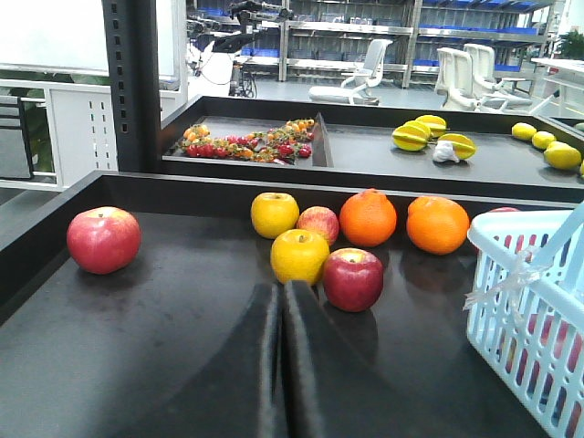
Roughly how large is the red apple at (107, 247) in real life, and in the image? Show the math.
Real size ≈ 8.9 cm
Endpoints: (94, 209), (115, 270)
Apparent size = √((115 − 94)² + (270 − 209)²) = 65 px
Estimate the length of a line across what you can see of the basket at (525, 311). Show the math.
Real size ≈ 20.9 cm
Endpoints: (525, 212), (525, 407)
Apparent size = 407 − 212 = 195 px
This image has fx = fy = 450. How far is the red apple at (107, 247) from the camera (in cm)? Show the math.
Depth = focal length × real size / apparent size = 450 × 8.9 / 65 = 61.6 cm
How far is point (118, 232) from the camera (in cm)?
60.3
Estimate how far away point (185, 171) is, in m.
0.910
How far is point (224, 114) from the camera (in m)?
1.567
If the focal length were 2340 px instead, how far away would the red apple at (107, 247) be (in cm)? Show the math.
Depth = focal length × real size / apparent size = 2340 × 8.9 / 65 = 320.4 cm
